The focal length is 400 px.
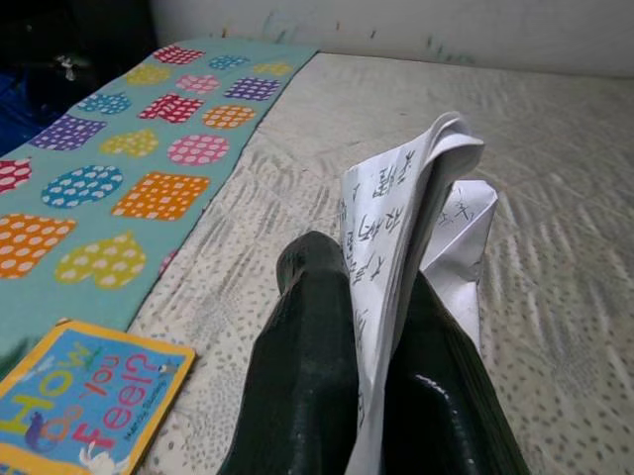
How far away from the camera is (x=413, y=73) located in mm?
1219

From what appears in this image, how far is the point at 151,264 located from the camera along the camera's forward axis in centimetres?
58.5

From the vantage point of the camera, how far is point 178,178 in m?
0.763

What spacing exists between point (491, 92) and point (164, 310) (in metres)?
1.034

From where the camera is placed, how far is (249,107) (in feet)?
3.300

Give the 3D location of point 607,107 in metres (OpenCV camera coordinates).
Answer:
(0.756, -0.335, 1.058)

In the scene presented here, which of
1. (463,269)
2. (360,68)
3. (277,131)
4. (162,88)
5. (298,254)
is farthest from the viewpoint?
(360,68)

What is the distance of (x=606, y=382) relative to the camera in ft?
1.486

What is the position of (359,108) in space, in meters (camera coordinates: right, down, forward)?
(0.101, -0.320, 1.019)

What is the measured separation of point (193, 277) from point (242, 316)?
0.340 ft

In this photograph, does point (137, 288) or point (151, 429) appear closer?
point (151, 429)

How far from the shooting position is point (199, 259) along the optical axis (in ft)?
1.955

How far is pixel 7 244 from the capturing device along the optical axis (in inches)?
24.25

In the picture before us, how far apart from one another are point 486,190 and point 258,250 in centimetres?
50.2

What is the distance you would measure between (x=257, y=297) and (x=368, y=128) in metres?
0.549

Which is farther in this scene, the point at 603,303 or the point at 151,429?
the point at 603,303

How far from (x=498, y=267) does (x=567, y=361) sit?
0.158 meters

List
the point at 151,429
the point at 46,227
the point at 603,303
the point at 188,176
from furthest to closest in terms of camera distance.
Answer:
the point at 188,176 > the point at 46,227 > the point at 603,303 > the point at 151,429

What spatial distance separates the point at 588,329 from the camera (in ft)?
1.672

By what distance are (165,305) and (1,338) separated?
0.601 ft

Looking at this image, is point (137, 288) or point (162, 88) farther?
point (162, 88)

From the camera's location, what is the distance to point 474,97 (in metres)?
1.086

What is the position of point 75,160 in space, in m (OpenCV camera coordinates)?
(-0.490, -0.149, 0.806)
